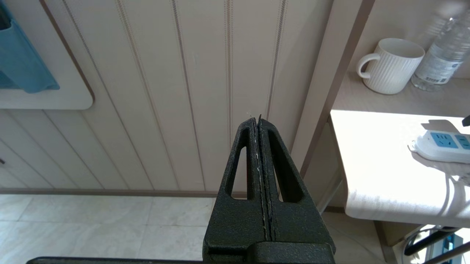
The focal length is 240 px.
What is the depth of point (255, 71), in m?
0.642
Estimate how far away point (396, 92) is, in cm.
53.4
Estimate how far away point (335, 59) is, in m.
0.438
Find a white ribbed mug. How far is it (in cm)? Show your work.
Pixel: (395, 58)
Edge pixels: (371, 89), (404, 39)
Span in the image = √((404 - 371)² + (89 - 39)²) = 60 px
Actual span ≈ 12.6 cm
Depth = focal length × actual span / span in the image = 240 × 12.6 / 60 = 50.4 cm
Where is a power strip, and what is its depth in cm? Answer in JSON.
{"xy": [441, 146], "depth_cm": 40.1}
